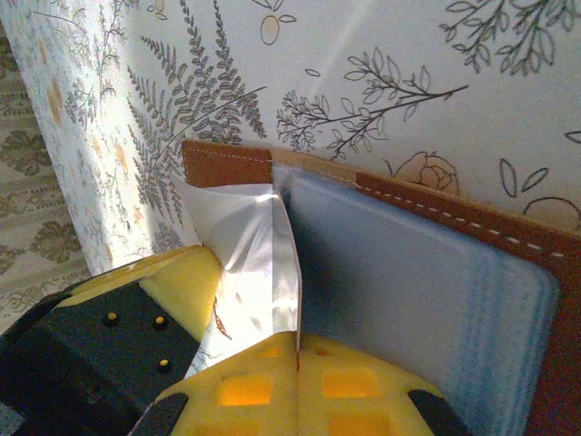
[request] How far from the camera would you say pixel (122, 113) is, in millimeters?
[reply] 218 mm
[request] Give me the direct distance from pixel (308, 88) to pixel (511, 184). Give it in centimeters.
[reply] 6 cm
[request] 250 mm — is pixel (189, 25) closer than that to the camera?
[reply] yes
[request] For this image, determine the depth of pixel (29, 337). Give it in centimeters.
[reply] 12 cm
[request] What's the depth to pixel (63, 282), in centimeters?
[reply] 56 cm
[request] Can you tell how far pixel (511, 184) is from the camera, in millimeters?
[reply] 68 mm
